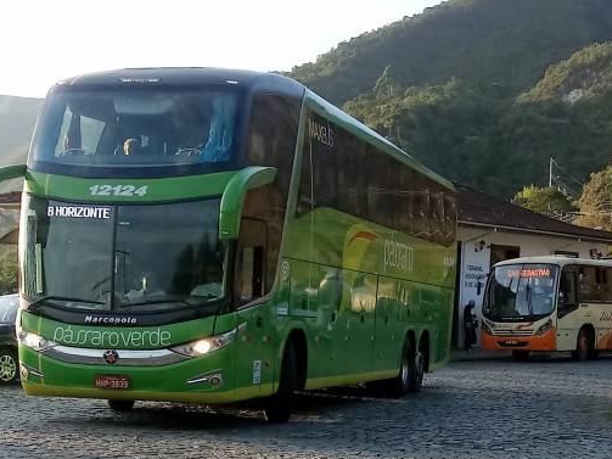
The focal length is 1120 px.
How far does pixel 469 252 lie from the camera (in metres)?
38.2

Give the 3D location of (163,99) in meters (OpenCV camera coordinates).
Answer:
(-1.59, -1.45, 12.48)

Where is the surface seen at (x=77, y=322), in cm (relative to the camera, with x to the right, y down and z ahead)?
(-246, 99, 1198)

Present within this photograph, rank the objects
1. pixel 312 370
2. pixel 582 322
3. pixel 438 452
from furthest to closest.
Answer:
pixel 582 322 → pixel 312 370 → pixel 438 452

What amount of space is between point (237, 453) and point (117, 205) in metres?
3.09

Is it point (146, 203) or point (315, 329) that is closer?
point (146, 203)

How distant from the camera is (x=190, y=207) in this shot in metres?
12.0

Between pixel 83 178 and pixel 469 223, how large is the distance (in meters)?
25.4

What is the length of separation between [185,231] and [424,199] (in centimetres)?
883

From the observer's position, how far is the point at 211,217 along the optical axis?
12.0 metres

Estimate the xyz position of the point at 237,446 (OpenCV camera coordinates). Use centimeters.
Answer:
(-68, 217, 1114)

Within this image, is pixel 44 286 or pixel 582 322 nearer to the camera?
pixel 44 286

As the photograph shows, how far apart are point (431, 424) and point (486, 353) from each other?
78.2ft

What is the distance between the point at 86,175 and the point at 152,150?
770 millimetres

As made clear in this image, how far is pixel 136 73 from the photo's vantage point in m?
12.9

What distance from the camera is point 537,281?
34.3 metres

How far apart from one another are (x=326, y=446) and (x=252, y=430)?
1492mm

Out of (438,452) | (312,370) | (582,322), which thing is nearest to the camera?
(438,452)

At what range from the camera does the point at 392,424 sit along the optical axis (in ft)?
46.0

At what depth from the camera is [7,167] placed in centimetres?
1292

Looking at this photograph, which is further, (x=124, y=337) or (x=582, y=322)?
(x=582, y=322)

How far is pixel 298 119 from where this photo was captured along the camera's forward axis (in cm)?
1354

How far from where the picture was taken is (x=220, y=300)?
1193 cm
